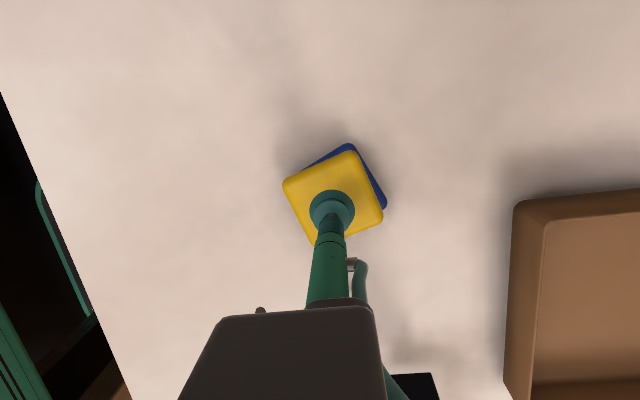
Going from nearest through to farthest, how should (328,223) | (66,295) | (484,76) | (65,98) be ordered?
(328,223) < (484,76) < (65,98) < (66,295)

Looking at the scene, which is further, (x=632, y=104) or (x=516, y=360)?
(x=516, y=360)

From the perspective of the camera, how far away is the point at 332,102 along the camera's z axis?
0.272 metres

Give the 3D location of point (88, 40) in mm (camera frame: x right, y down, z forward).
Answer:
(-191, -132, 266)

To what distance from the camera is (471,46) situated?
253 millimetres

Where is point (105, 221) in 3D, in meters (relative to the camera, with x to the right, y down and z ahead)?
(-0.213, 0.021, 0.320)

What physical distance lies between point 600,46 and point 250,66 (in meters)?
0.275

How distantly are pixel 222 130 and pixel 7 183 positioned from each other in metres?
1.199

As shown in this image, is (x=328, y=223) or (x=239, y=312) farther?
(x=239, y=312)

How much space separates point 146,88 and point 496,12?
289 millimetres

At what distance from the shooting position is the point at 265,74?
26.7 centimetres

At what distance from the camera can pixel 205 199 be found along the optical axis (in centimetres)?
30.7

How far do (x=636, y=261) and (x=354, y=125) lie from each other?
0.968 ft

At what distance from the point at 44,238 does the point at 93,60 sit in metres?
1.152

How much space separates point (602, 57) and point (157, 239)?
0.419 metres

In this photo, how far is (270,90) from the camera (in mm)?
271

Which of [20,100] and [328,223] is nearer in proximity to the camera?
[328,223]

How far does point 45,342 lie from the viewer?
1.257m

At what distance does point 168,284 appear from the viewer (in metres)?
0.340

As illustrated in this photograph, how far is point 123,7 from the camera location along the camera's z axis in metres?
0.256

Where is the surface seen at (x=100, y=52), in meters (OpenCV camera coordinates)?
(-0.183, -0.123, 0.268)

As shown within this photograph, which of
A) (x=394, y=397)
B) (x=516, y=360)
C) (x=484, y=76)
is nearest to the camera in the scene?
(x=394, y=397)

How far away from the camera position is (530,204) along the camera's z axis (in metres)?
0.276
